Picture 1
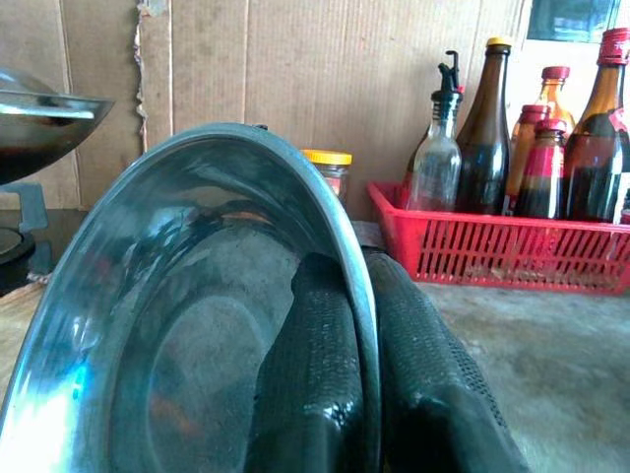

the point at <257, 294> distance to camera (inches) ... 5.7
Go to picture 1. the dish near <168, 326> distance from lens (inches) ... 6.4
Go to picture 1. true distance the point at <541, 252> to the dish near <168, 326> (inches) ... 15.9
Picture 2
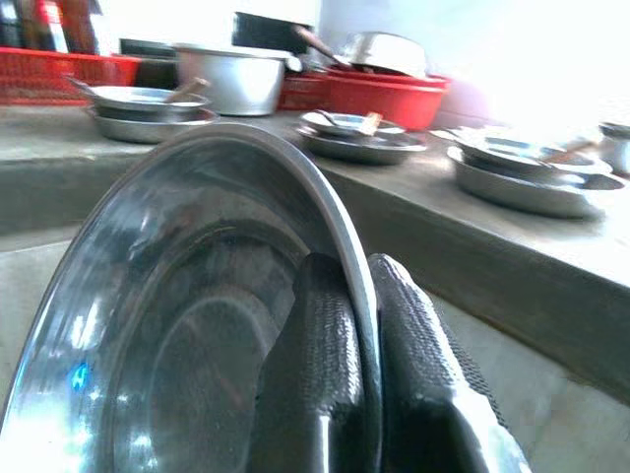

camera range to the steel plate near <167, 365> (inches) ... 6.4
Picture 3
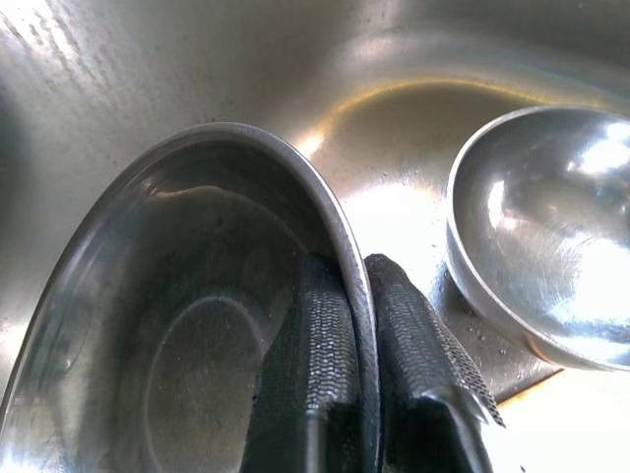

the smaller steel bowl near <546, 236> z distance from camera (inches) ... 9.6
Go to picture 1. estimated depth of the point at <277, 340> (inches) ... 2.5
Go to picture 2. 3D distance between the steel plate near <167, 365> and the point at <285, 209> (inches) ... 3.5
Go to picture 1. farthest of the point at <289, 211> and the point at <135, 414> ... point at <135, 414>
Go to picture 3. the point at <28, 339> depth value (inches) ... 6.2
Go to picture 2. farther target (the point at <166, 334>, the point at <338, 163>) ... point at <338, 163>
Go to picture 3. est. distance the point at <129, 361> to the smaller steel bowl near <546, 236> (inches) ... 9.3
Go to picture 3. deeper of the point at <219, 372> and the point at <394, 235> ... point at <394, 235>
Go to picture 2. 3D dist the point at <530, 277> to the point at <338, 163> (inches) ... 10.4
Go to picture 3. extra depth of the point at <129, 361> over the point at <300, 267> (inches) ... 3.2
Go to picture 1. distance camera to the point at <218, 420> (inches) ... 5.4
